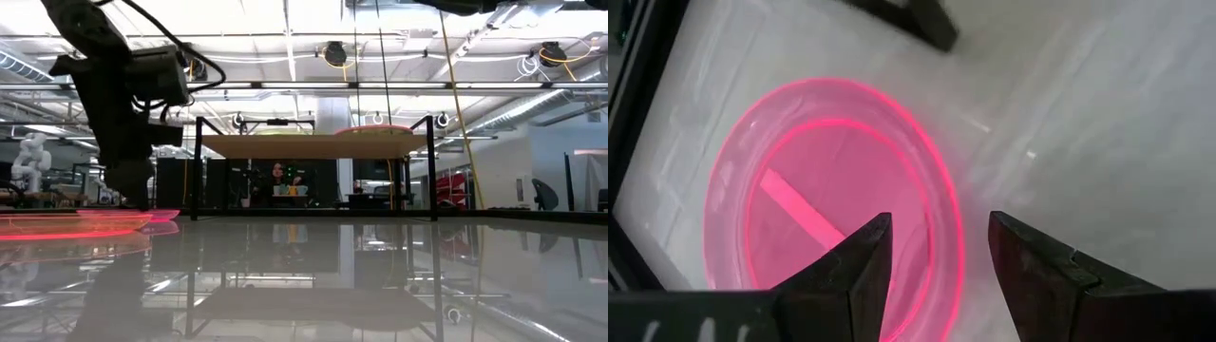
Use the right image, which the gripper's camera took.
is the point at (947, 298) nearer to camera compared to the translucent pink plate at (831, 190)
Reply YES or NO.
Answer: YES
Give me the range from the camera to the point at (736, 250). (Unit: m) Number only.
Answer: 0.210
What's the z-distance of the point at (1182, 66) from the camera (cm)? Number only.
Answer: 11.4
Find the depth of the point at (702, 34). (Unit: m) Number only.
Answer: 0.231
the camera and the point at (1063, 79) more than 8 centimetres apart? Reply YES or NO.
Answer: YES
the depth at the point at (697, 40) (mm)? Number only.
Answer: 233
